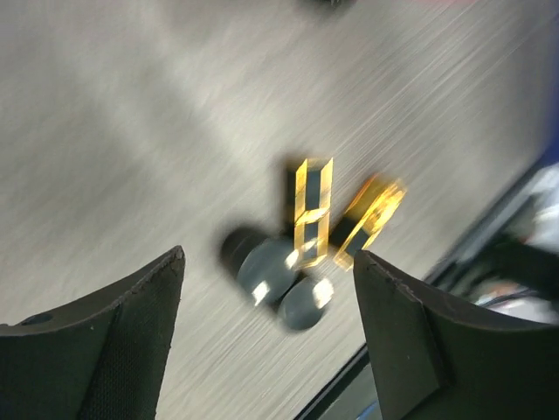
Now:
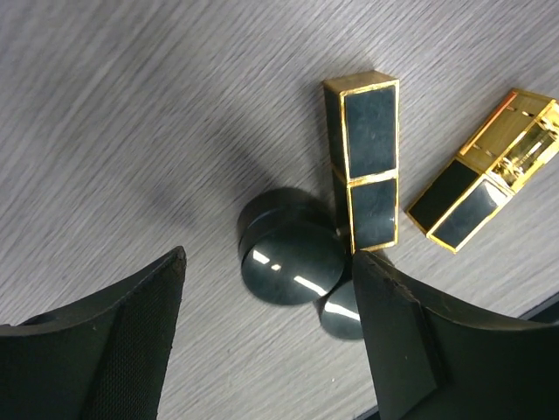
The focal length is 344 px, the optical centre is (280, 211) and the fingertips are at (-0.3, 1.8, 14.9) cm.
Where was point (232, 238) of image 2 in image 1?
[218, 256]
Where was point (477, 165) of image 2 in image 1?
[357, 216]
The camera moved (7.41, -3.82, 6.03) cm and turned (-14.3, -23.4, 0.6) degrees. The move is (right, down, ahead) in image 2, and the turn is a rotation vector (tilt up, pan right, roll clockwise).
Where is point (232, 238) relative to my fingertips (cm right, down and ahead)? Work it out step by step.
Same point in image 1: (218, 256)
Lens distortion: small
Corrected for the turn = (218, 256) rotated by (14.3, 23.4, -0.6) degrees = (361, 168)
Shift in x = 361 − 232 = 129 px
Pixels from centre = 361 − 280 = 81 px
Depth = (focal length × move right − pixels from centre × move ahead) / shift = (344 × 7.41 − 81 × 6.03) / 129 = (2549.04 − 488.43) / 129 = 2060.61 / 129 = 16.0 cm
Right of the camera = (x − centre x) × depth / focal length = (232 − 280) × 16.0 / 344 = -2.2 cm
Down from the camera = (y − centre y) × depth / focal length = (238 − 211) × 16.0 / 344 = 1.3 cm
From the fingertips = (right, down, depth) − fingertips = (-2.2, 1.3, 16.0) − (-0.3, 1.8, 14.9) = (-1.9, -0.5, 1.1) cm
Between the fingers? maybe
